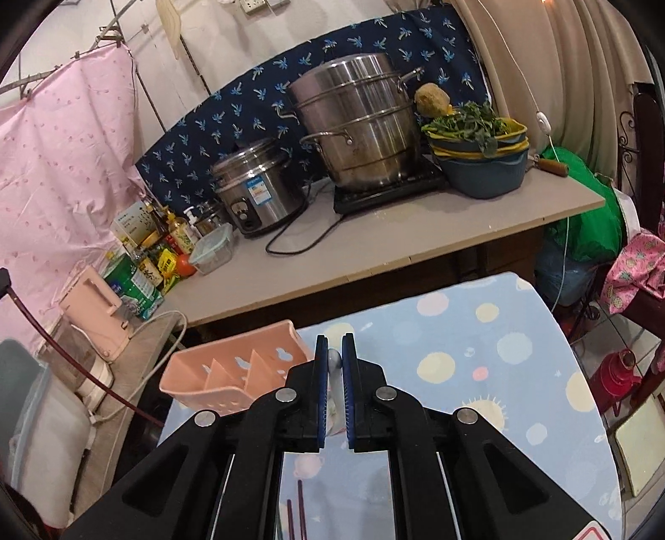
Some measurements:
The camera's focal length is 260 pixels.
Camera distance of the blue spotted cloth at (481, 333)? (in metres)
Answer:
about 0.290 metres
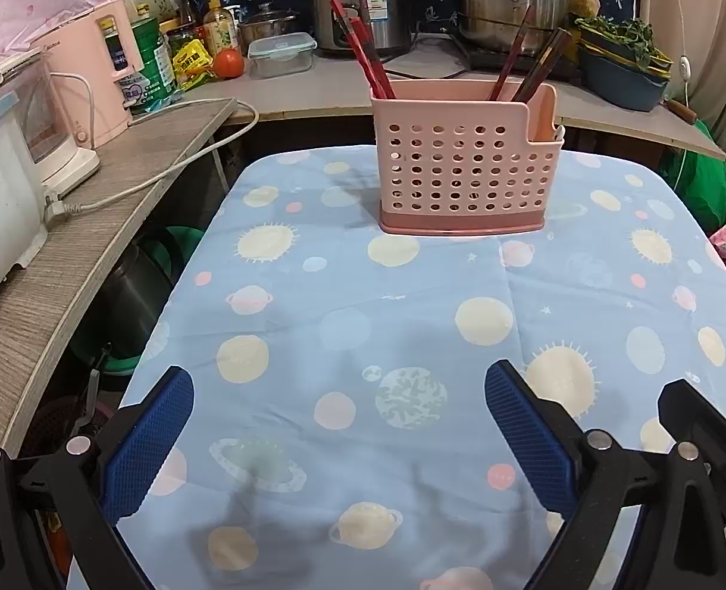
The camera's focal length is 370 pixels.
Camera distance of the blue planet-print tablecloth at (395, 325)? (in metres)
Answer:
about 0.300 metres
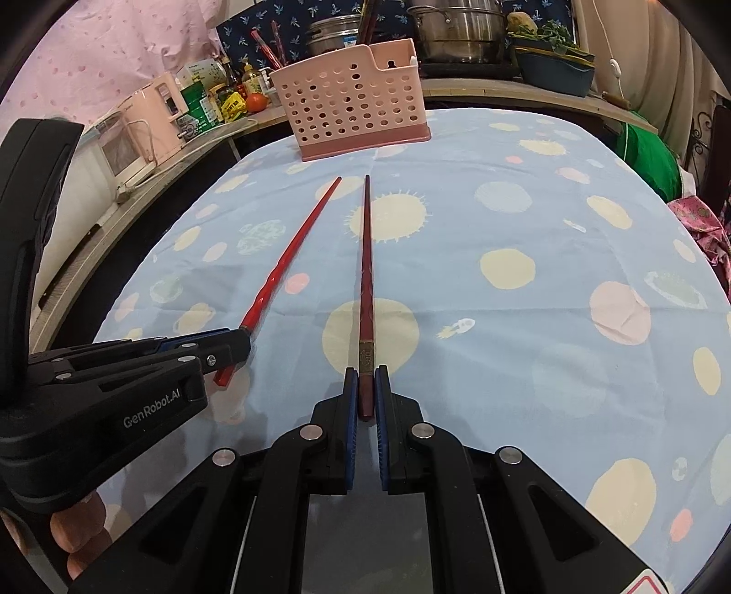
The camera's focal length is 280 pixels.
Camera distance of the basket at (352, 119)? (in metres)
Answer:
about 0.307 metres
